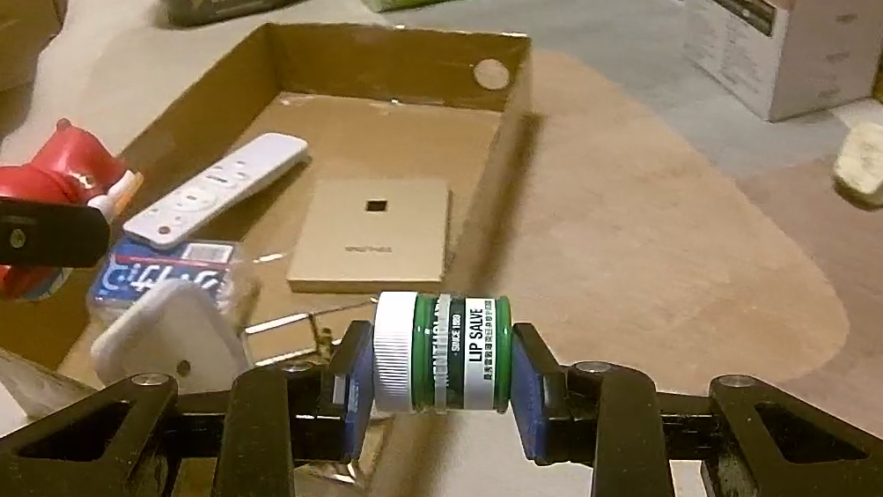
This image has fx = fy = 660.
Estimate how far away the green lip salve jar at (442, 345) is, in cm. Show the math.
True size: about 2.5 cm
Opposite edges: (442, 294), (442, 410)
Size in pixels = 410 - 294 = 116 px
Distance from the camera = focal length * true size / size in pixels = 660 * 2.5 / 116 = 14.2 cm
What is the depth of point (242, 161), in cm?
41.3
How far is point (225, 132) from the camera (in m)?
0.459
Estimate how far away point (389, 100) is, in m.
0.503
